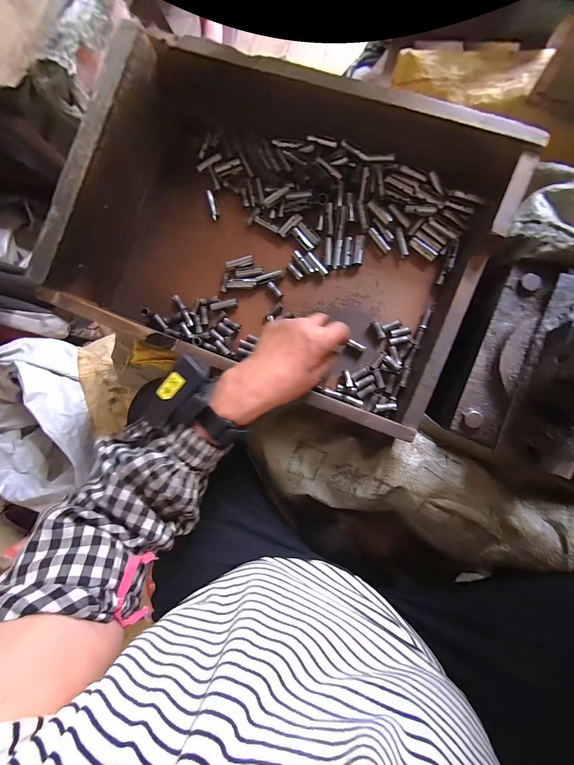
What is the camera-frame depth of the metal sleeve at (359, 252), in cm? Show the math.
Edges: (360, 234), (357, 266)
Physical size parallel to the image plane: about 4.2 cm
Size in the image = sqrt((360 - 357)^2 + (266 - 234)^2) = 32 px
Focal length: about 280 px
Distance = focal length * physical size / size in the image = 280 * 4.2 / 32 = 36.8 cm
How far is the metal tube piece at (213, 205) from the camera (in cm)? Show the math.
Edges: (209, 189), (216, 221)
Physical size parallel to the image plane: about 4.6 cm
Size in the image = sqrt((216 - 209)^2 + (221 - 189)^2) = 33 px
Distance = focal length * physical size / size in the image = 280 * 4.6 / 33 = 39.0 cm
